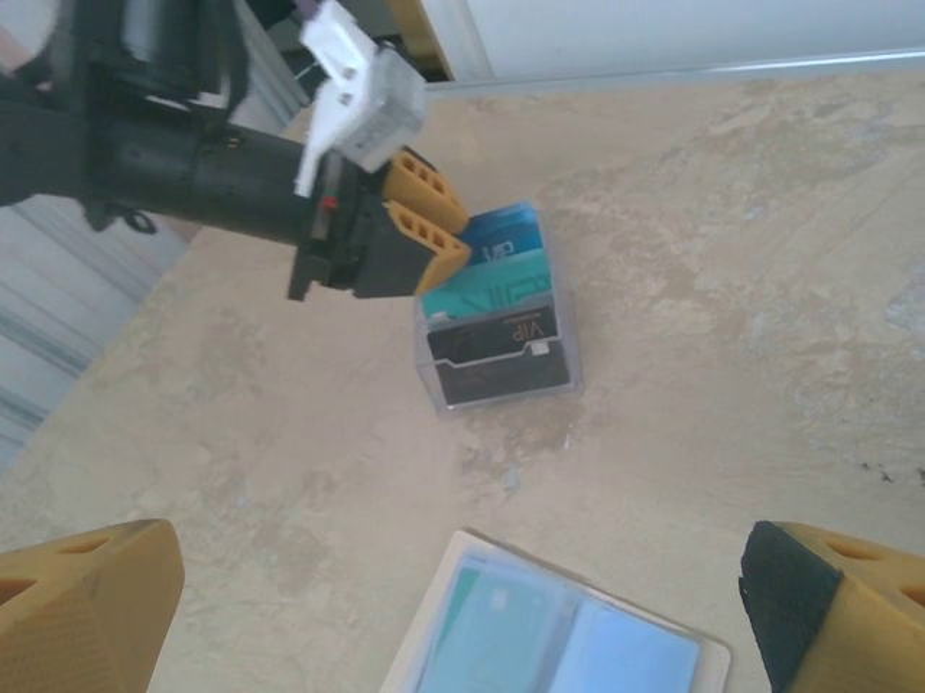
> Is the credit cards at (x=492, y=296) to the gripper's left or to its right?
Right.
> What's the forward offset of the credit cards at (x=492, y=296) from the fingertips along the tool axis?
11.9 inches.
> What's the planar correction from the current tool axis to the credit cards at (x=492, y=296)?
Right 0.7 inches, down 3.1 inches.
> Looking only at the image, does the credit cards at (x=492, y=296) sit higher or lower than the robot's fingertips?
Higher.
